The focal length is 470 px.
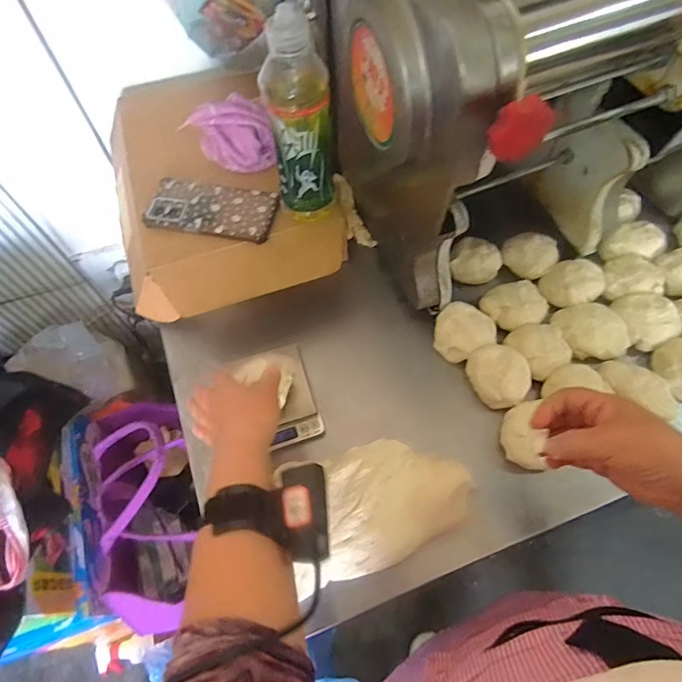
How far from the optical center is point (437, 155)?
39.2 centimetres

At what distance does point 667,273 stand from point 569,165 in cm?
19.1

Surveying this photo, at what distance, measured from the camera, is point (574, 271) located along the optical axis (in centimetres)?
59.9

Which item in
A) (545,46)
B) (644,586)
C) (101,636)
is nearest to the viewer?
(545,46)

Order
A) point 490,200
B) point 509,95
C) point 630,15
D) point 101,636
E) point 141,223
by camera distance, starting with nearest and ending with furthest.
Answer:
point 509,95 < point 630,15 < point 141,223 < point 490,200 < point 101,636

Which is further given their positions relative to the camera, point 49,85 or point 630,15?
point 49,85

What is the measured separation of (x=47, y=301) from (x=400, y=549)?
978 mm

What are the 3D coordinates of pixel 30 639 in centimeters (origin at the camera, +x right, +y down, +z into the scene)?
(-44.6, 42.9, 66.8)

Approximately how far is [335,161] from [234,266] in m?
0.203

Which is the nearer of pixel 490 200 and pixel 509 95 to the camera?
pixel 509 95

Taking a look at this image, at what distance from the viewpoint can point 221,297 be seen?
564 mm

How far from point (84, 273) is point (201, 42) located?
0.567m

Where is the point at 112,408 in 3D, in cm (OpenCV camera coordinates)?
(-47.7, 14.2, 97.3)

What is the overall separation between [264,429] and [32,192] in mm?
745

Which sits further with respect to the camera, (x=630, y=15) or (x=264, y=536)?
(x=630, y=15)

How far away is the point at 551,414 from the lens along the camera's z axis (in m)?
0.393

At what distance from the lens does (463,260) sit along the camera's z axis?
61.9 centimetres

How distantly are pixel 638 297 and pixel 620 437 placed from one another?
30.0 centimetres

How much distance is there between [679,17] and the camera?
38.8 centimetres

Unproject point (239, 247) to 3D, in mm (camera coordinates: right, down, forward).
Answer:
(-125, -115, 570)

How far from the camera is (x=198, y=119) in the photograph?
647 millimetres

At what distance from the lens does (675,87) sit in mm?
420

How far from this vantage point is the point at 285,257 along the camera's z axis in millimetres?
557
